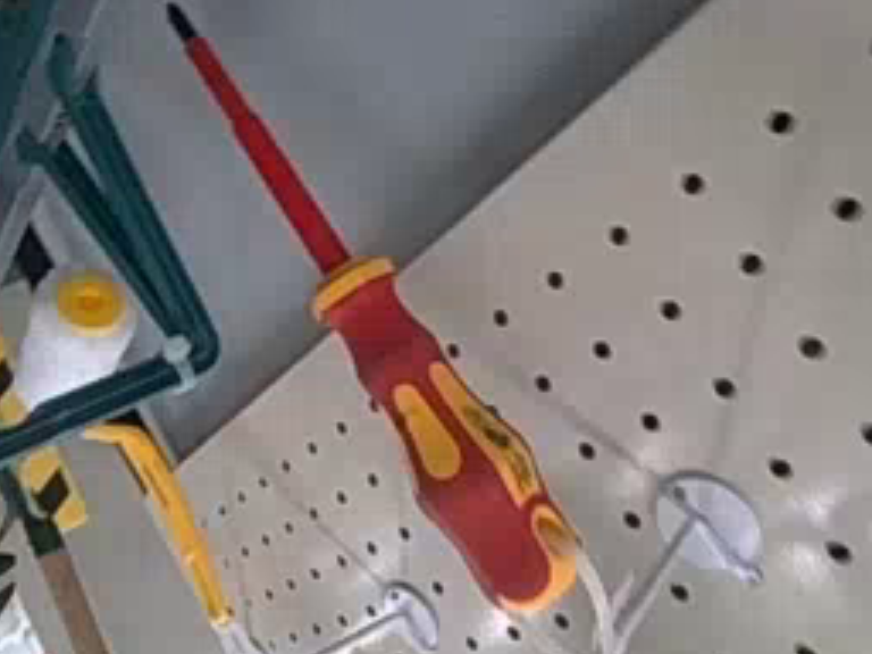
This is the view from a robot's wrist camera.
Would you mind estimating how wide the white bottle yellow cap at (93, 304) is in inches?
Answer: Maybe 1 inch.
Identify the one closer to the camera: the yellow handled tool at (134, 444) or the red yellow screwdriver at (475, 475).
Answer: Pretty sure it's the red yellow screwdriver.
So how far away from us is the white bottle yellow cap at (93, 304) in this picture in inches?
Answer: It's roughly 12 inches from the lens.
